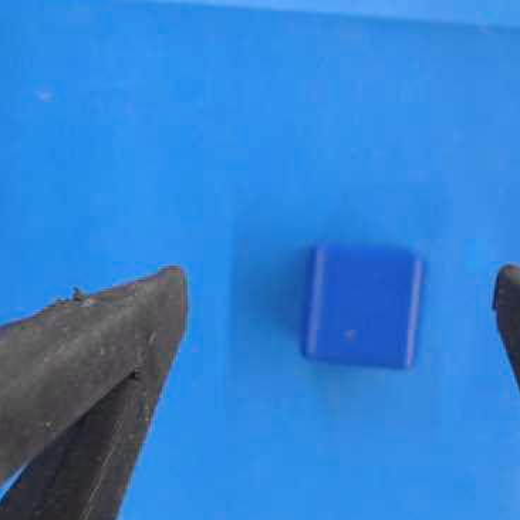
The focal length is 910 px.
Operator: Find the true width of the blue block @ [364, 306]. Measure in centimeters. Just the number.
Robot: 4.0
